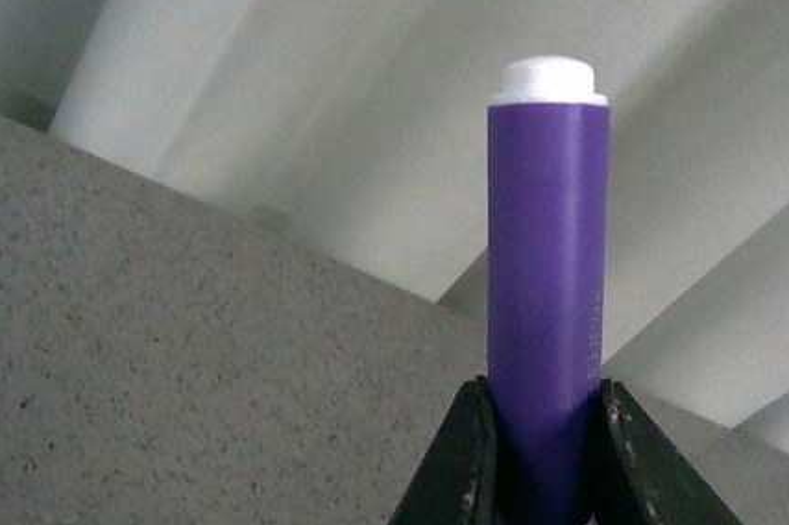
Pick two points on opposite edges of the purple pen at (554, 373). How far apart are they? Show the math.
Actual size ≈ 1.4 cm
Edge pixels: (488, 373), (599, 373)
Size in pixels = 599 - 488 = 111 px
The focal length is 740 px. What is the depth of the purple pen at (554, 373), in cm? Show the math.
Distance = focal length · actual size / size in pixels = 740 · 1.4 / 111 = 9.3 cm
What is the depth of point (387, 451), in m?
0.350
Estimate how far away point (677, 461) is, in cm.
8.3
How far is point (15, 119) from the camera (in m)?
0.380
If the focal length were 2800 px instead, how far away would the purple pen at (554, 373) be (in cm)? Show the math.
Distance = focal length · actual size / size in pixels = 2800 · 1.4 / 111 = 35.3 cm
